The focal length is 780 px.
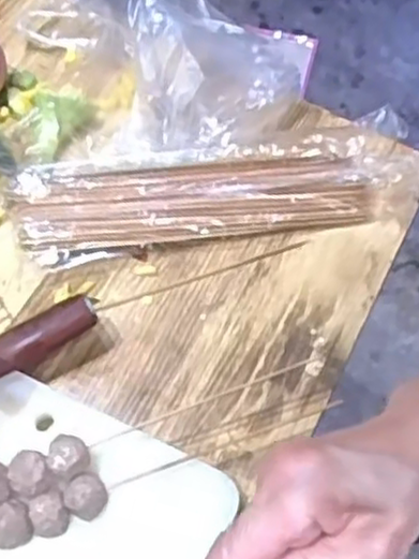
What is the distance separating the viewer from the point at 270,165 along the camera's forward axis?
64.9cm

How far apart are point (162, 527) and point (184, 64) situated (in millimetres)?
352

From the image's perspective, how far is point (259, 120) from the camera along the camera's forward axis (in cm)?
67.3

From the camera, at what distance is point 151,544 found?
1.749 ft

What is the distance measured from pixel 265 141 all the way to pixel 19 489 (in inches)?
12.94

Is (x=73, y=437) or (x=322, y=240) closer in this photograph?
(x=73, y=437)

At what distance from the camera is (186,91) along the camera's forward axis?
63.6 centimetres

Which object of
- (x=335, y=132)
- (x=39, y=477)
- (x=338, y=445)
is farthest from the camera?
(x=335, y=132)

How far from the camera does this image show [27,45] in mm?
704

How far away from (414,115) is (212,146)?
0.972 meters

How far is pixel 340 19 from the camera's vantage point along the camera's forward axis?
5.015 feet

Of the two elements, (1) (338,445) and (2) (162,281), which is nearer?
(1) (338,445)

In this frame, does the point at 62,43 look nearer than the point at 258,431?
No

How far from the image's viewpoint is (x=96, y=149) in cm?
65.7

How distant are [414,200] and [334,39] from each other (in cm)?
94.7

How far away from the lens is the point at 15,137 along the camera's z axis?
649mm

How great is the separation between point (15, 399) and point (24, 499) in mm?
72

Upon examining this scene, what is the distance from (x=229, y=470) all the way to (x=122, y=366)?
0.111 meters

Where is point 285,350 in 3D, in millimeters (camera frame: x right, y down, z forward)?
(60, 55, 615)

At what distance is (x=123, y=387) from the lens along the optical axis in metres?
0.589

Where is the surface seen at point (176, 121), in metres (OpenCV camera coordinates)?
(-0.028, -0.133, 0.649)

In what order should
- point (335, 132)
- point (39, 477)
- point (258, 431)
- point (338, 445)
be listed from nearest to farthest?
point (338, 445) < point (39, 477) < point (258, 431) < point (335, 132)

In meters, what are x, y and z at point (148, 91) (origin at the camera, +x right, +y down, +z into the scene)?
(-0.053, -0.162, 0.662)
